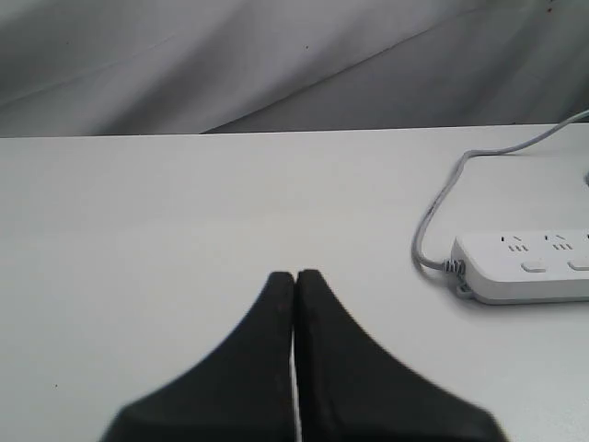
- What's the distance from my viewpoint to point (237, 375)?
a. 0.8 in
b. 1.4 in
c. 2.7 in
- c
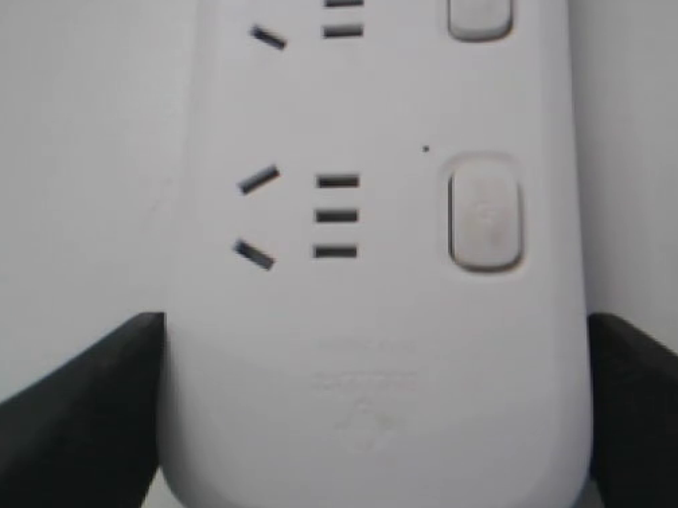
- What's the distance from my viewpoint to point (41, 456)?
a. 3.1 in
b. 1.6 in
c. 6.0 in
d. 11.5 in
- a
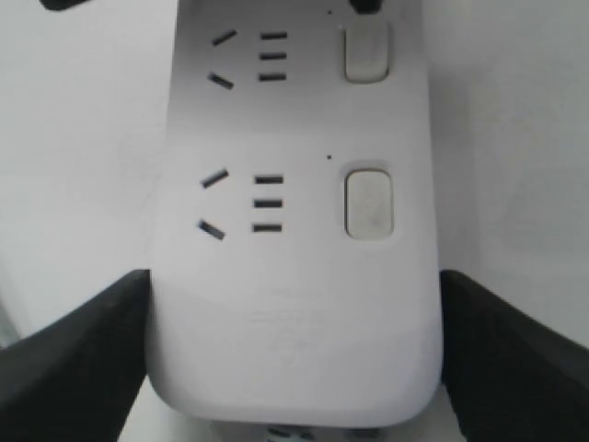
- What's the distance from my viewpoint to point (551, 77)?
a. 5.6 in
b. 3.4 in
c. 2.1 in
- a
